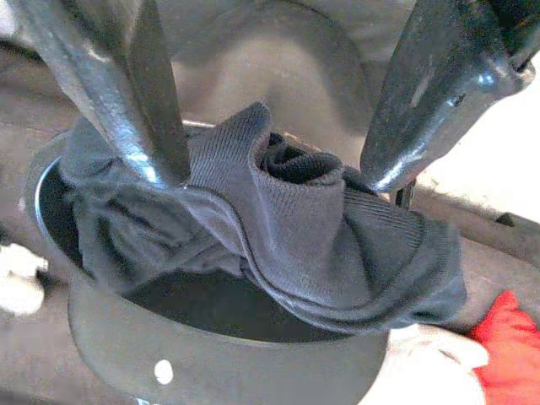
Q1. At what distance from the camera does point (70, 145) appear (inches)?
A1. 6.5 in.

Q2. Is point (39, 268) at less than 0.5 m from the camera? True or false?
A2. False.

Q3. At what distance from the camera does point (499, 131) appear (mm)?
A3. 750 mm.

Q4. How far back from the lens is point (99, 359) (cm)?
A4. 35.1 cm.

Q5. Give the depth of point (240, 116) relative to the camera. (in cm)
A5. 12.2 cm.

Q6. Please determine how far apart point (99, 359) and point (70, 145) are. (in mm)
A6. 279 mm.

